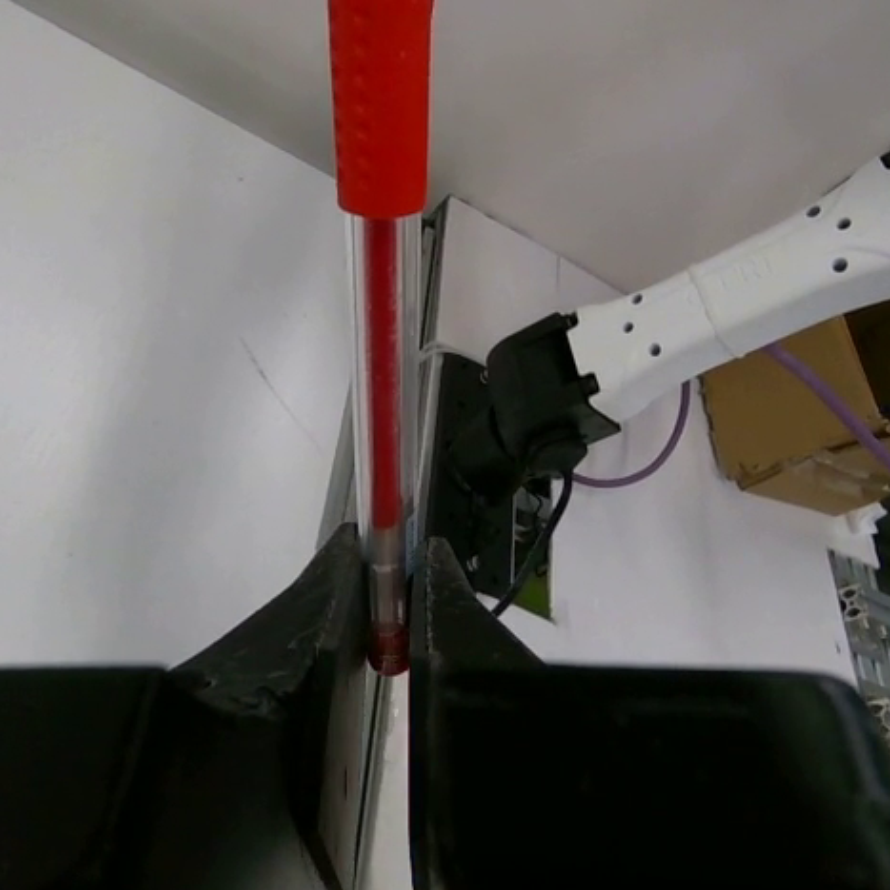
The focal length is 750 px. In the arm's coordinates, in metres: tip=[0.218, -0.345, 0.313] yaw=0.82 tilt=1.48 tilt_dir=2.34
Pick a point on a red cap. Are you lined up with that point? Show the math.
Red cap: at (378, 37)
Spot straight below the gripper: (113, 784)
Gap right in the image ≈ -0.047 m (measured in the arm's xy plane; from this camera angle, the point appears right of the landing spot)
Gap up in the image ≈ 0.001 m
Image right, in the arm's axes = (cos(yaw), sin(yaw)) = (cos(0.82), sin(0.82)) = (0.682, 0.731)
Image up, in the arm's axes = (-sin(yaw), cos(yaw)) = (-0.731, 0.682)
Move = gap right * image right + gap up * image up = -0.047 * (0.682, 0.731) + 0.001 * (-0.731, 0.682) = (-0.033, -0.034) m
Target = tip + move = (0.218, -0.345) + (-0.033, -0.034) = (0.185, -0.379) m
Length of the move = sqrt((-0.033)^2 + (-0.034)^2) = 0.047 m
Lined up (within 0.02 m)? 0.047 >= 0.02, so no
